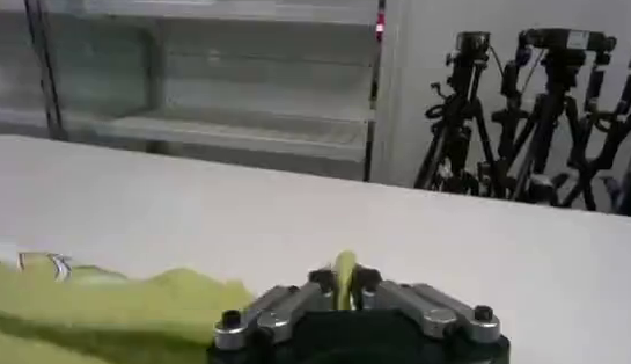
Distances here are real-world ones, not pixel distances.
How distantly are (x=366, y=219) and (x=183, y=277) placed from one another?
0.239 meters

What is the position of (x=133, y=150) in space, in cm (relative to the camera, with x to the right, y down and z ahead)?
(-72.0, -12.5, 156.4)

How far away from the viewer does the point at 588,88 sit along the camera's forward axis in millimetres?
1133

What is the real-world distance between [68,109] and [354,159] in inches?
35.20

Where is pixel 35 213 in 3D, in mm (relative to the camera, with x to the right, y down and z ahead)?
(-331, 38, 466)

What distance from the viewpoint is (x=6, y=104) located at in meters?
1.435

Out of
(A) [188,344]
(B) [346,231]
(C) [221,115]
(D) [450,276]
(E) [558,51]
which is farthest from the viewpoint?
(C) [221,115]

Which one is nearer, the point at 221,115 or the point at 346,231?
the point at 346,231

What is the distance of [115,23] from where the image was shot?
1355 millimetres

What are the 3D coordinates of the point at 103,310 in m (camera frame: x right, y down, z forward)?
(-0.154, 0.093, 0.283)

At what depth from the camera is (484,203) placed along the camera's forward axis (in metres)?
0.551

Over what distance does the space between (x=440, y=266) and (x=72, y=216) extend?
425 millimetres

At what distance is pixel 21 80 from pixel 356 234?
1893 millimetres

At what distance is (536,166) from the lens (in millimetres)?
1129

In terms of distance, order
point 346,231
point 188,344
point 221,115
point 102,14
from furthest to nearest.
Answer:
point 221,115
point 102,14
point 346,231
point 188,344

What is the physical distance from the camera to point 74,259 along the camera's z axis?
372 millimetres

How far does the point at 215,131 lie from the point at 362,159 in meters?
0.486

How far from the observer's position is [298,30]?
1398mm

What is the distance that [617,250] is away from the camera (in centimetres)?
42.2

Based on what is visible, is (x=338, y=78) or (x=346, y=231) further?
(x=338, y=78)

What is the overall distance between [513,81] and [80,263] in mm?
1090

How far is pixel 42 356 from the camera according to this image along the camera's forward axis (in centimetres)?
24.6

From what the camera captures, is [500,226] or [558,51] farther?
[558,51]
